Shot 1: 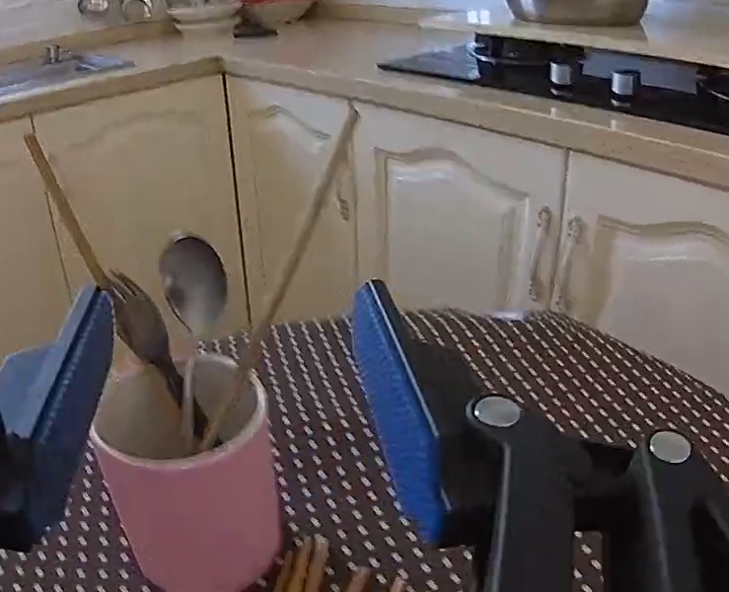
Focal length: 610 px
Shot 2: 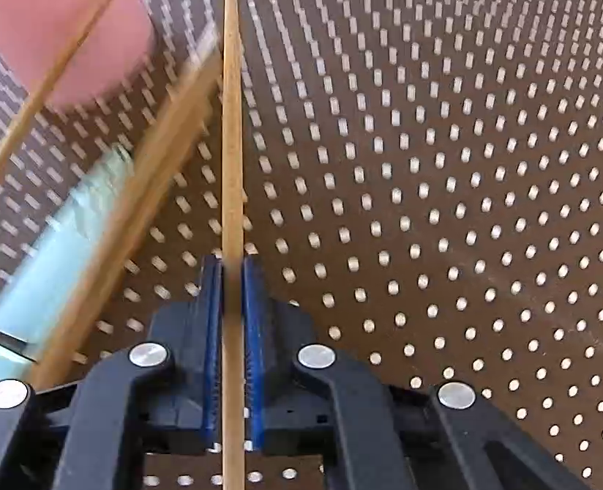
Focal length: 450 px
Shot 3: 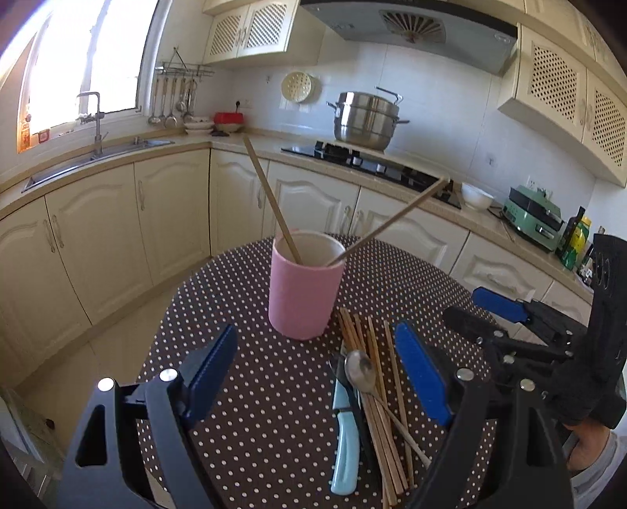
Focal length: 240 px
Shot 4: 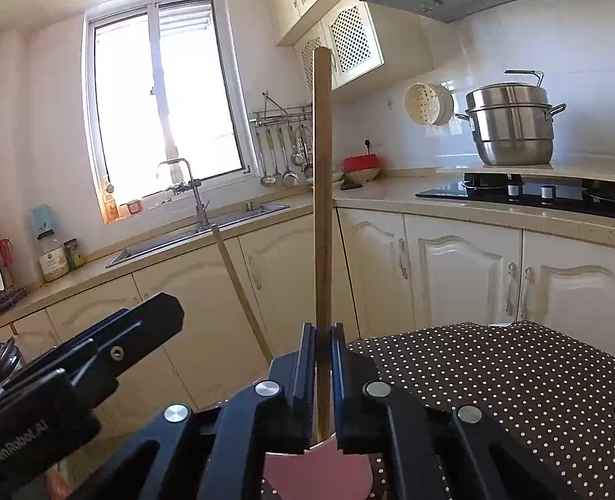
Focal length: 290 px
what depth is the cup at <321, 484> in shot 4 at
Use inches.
about 5.5 in
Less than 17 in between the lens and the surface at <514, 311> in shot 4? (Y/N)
N
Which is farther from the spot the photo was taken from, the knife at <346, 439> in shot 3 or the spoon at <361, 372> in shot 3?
the spoon
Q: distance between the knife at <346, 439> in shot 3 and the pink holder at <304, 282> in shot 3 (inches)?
about 6.4 in
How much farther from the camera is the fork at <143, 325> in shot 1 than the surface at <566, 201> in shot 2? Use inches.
4.0 in
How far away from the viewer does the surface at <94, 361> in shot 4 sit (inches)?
about 3.1 in
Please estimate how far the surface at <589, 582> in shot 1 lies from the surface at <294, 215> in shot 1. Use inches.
about 40.5 in
